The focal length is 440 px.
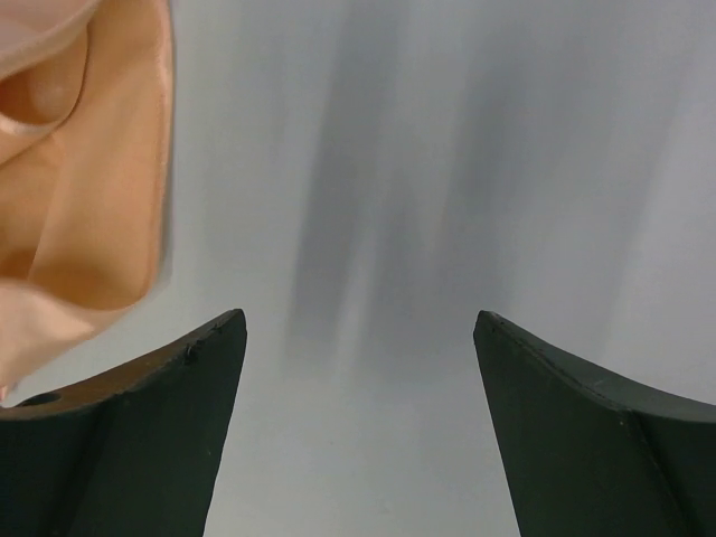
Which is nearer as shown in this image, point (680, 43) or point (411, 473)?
point (680, 43)

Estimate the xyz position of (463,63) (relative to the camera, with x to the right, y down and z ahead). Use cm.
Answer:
(4.1, -8.4, 17.6)

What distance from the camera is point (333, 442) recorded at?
21.2 cm

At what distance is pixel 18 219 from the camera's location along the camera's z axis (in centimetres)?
21.7

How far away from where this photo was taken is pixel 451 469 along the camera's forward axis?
20.4cm

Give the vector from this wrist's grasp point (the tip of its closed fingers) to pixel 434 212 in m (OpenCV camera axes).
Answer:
(0.032, -0.042, 0.037)

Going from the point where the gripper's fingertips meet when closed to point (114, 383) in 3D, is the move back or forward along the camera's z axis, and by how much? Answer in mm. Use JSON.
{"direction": "back", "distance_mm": 64}

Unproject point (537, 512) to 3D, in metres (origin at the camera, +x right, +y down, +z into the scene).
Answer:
(0.039, 0.054, 0.098)

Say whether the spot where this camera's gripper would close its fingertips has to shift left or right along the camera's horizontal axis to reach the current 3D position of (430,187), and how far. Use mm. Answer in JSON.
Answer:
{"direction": "right", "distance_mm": 30}

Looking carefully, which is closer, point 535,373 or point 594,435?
point 594,435

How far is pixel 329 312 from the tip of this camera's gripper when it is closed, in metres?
0.054

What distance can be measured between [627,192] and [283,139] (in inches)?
5.69

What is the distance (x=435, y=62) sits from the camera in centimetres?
17.7

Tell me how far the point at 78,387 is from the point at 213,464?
0.158 ft

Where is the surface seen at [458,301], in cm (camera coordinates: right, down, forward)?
(4.1, 1.3, 19.1)

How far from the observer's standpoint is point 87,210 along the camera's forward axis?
0.212 metres

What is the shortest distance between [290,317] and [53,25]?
0.550ft

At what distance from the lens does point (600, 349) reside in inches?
7.26

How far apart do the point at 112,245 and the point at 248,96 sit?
9.8 cm

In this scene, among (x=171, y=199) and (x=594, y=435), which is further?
(x=171, y=199)

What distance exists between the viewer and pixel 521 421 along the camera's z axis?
0.107m

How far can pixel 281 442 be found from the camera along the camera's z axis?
21.6cm

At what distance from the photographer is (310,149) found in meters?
0.191

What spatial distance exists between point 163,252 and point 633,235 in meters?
0.209

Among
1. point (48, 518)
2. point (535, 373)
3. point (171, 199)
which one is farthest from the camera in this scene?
point (171, 199)

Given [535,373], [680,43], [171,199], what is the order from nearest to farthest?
[535,373]
[680,43]
[171,199]

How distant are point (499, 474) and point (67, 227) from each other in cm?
23.8
